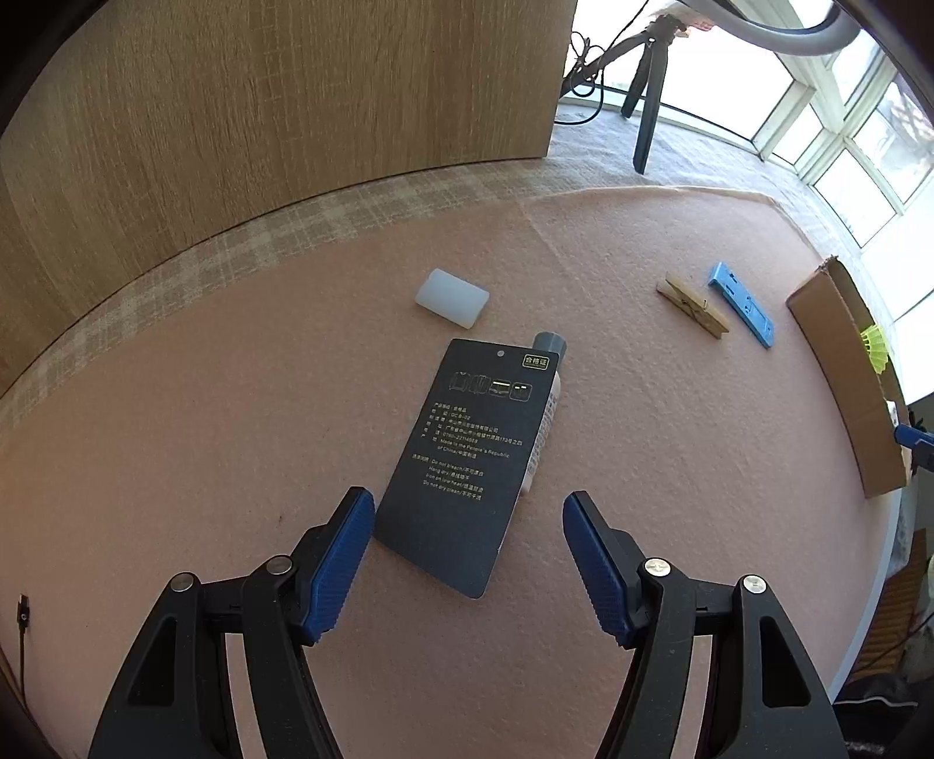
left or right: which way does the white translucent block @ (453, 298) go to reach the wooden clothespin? right
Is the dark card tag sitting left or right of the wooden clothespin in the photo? left
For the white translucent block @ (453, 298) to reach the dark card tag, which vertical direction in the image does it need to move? down
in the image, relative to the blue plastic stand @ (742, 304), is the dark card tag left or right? left
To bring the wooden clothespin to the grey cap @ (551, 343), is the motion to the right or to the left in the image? left
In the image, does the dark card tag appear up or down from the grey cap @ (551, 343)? down
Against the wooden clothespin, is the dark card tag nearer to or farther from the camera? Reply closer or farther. closer
